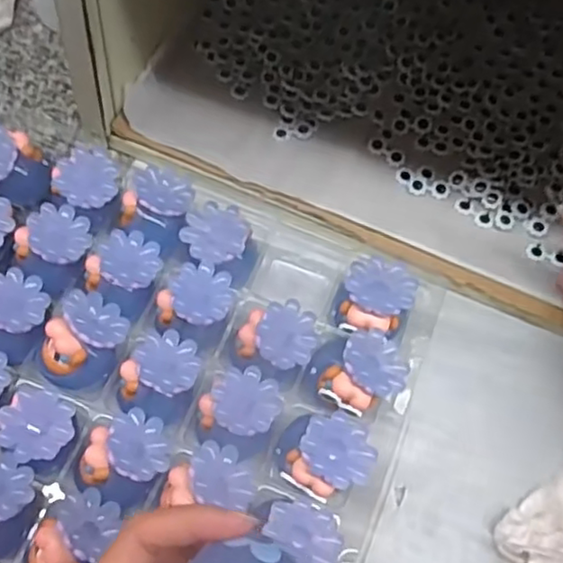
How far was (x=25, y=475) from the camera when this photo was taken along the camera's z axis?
29.6 cm

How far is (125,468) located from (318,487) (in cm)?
9.4

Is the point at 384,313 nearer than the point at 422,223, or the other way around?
the point at 384,313

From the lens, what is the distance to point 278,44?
479 mm

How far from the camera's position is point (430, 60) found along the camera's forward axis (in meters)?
0.484

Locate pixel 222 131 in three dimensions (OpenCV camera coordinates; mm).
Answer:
(-41, -99, 441)

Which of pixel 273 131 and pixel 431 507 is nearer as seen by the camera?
pixel 431 507

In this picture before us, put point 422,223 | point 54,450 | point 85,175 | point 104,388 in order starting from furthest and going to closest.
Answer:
point 422,223 → point 85,175 → point 104,388 → point 54,450

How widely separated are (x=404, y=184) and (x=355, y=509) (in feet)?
0.685

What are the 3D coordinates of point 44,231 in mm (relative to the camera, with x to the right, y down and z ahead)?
(-133, -28, 354)

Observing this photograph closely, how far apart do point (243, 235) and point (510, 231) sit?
0.176 meters

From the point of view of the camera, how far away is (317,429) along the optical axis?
31.6cm

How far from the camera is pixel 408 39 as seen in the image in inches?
19.28

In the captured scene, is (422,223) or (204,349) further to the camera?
(422,223)

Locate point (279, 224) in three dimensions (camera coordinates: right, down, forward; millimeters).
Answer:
(-3, -34, 405)

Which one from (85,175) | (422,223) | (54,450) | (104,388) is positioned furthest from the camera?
(422,223)

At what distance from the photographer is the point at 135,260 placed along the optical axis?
1.149 feet

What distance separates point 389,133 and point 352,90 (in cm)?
4.0

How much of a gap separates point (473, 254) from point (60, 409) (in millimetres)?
266

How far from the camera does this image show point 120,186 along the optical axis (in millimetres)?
388

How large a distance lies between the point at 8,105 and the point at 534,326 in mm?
381

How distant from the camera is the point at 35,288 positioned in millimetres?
347

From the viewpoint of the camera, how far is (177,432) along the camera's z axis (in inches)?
13.00
